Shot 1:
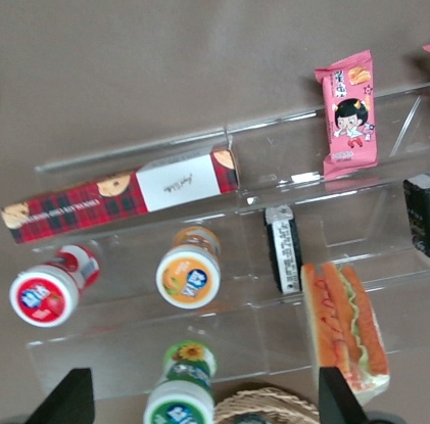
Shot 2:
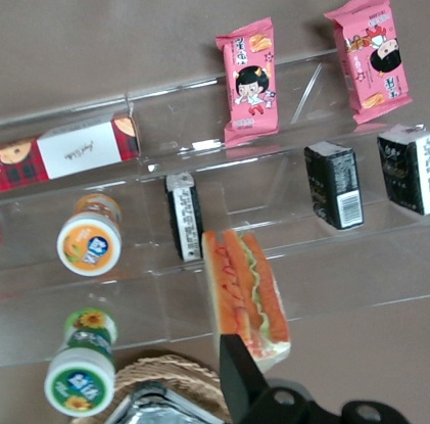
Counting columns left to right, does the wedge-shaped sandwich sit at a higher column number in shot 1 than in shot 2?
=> yes
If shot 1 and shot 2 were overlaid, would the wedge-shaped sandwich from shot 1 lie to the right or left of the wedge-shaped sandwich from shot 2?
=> right
